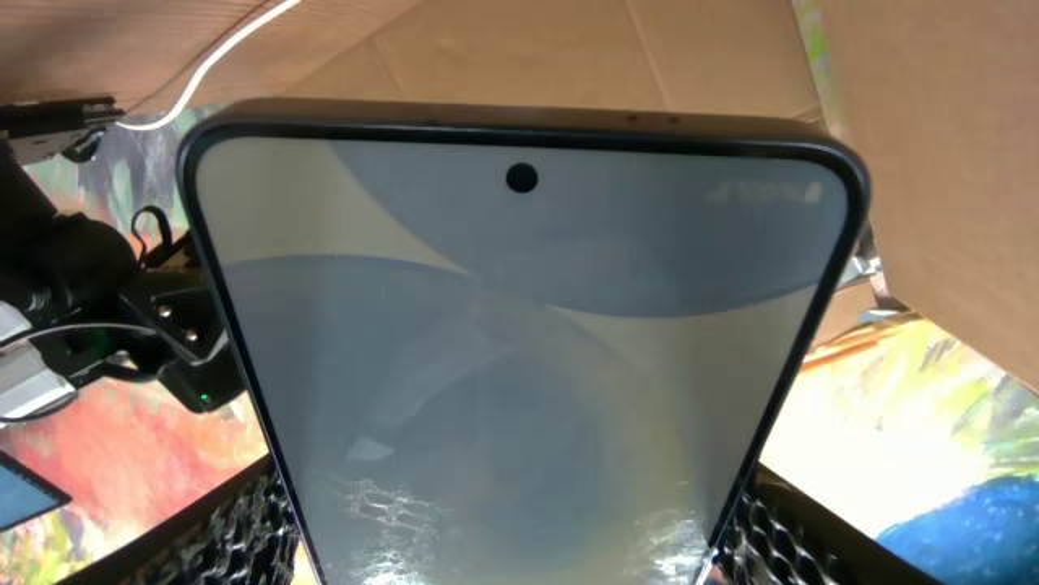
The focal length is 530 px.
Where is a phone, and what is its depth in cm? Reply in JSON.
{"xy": [525, 285], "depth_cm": 6.6}
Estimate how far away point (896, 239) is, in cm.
83.0
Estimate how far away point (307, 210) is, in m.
0.061
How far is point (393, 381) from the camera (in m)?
0.074
